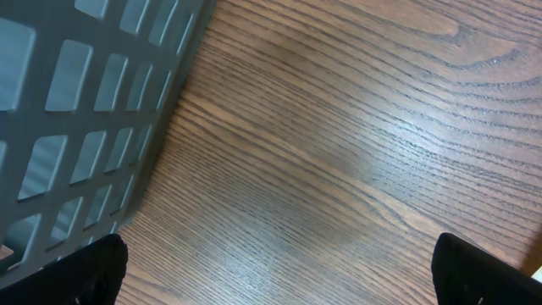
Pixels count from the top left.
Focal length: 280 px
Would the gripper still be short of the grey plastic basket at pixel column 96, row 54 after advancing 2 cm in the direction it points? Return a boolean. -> True
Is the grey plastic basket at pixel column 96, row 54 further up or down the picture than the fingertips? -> In the picture, the grey plastic basket at pixel column 96, row 54 appears further up.
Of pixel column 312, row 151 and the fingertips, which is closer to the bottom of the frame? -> The fingertips are closer to the bottom edge than pixel column 312, row 151.
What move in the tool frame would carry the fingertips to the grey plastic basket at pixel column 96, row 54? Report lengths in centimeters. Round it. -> You'd move 7 cm left, 6 cm up and 4 cm forward.
